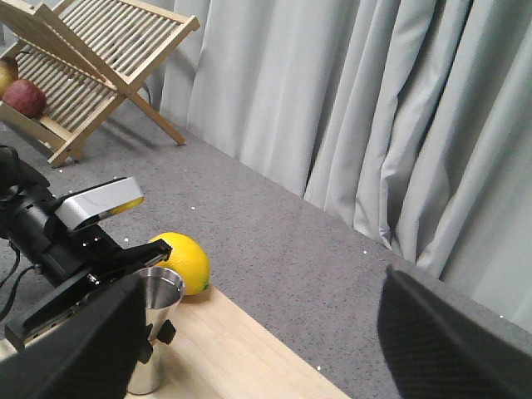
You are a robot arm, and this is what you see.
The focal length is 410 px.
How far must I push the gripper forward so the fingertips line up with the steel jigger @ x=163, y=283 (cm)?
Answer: About 19.9 cm, forward only.
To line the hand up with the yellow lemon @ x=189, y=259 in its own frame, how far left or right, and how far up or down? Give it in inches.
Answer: You'd move 3.4 in to the left and 6.5 in down.
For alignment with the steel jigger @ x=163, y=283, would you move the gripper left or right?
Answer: That's left.
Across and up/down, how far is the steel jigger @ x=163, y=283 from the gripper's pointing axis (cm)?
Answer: The sideways and vertical offset from the gripper's axis to the steel jigger @ x=163, y=283 is 8.7 cm to the left and 12.3 cm down.
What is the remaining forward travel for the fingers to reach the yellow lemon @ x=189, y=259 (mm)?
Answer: Approximately 307 mm.
